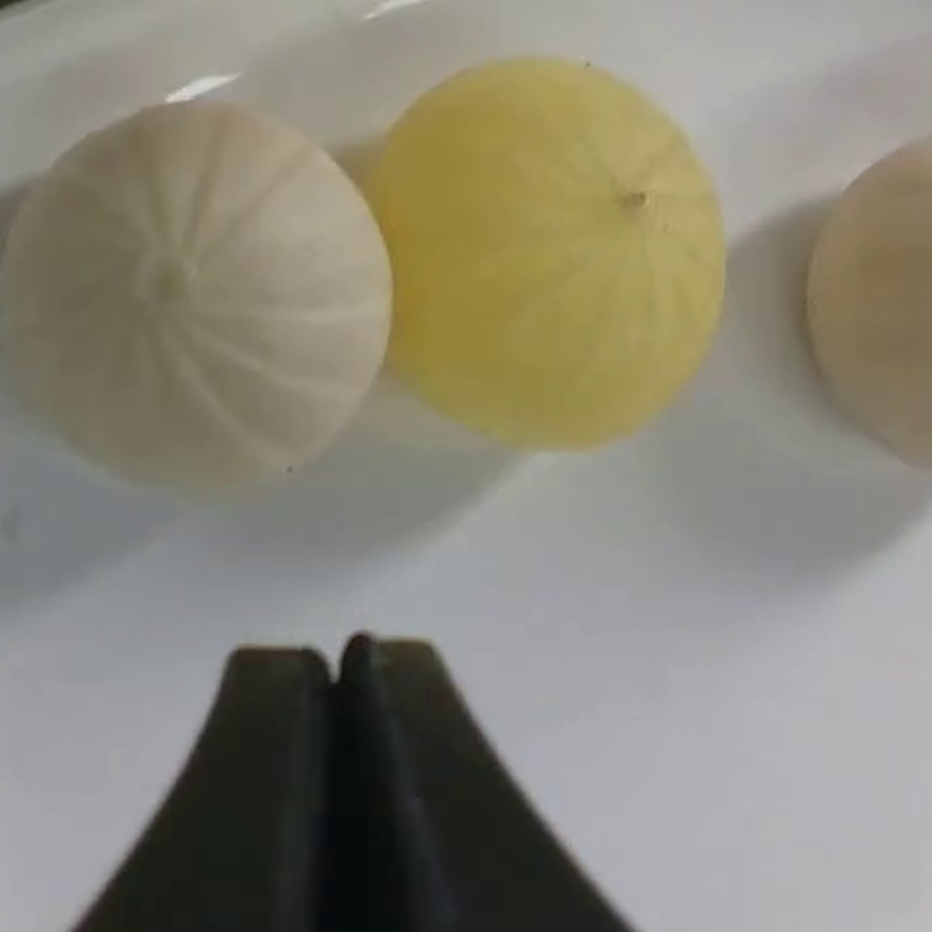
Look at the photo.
Operator: Could you tell me the width of the yellow ball in millimeters? A rough figure will do. Use a full sentence.
Robot: The estimated width of the yellow ball is 46 millimeters.
Operator: How far is the yellow ball from where the picture was taken in millimeters? A rough figure will do. Use a full sentence.
Robot: The photo places the yellow ball at a depth of 236 millimeters.
